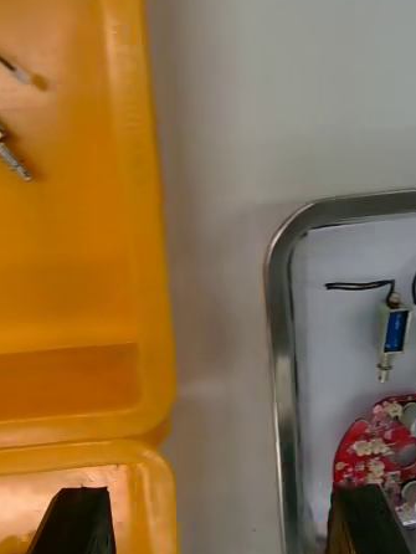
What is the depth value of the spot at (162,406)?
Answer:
Approximately 9.2 inches
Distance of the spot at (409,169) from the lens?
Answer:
Approximately 10.9 inches
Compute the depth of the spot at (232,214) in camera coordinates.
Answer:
Approximately 10.9 inches
